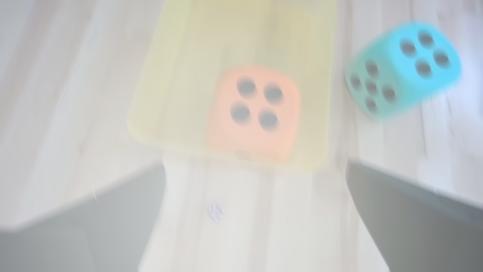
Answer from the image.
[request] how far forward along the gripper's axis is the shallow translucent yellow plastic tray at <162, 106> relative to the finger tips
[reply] About 19.2cm, forward only.
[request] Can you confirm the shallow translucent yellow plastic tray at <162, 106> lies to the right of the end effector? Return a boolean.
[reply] False
